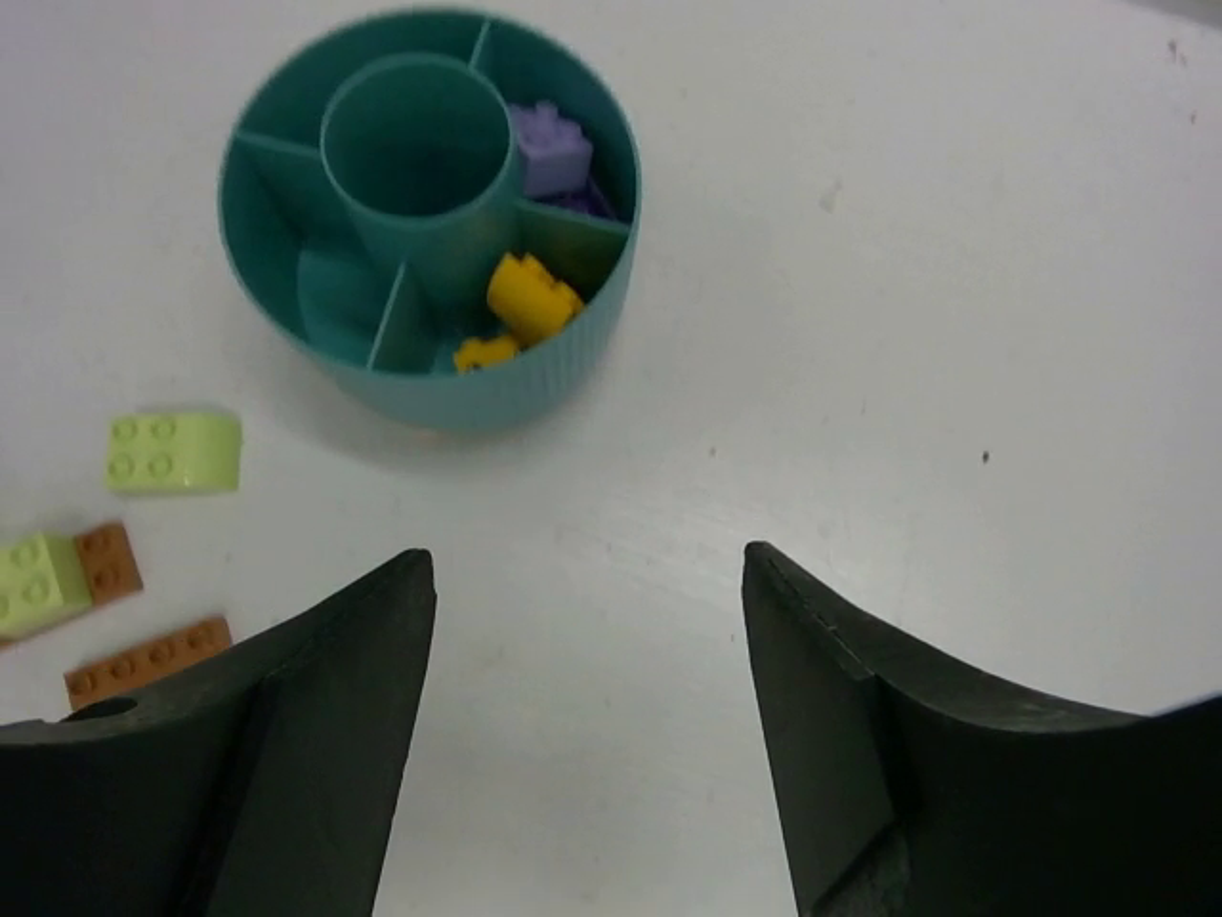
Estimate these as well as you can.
**I want to know how far the pale yellow-green lego seen at (163, 453) is from the camera. Reply in plain English.**
Close to 12.5 inches.

**Find the depth of the brown lego seen at (146, 663). Reply in plain English.**
Roughly 12.1 inches.

**Does the pale yellow-green lego seen at (163, 453) measure less than 3 inches from side to side?**
Yes

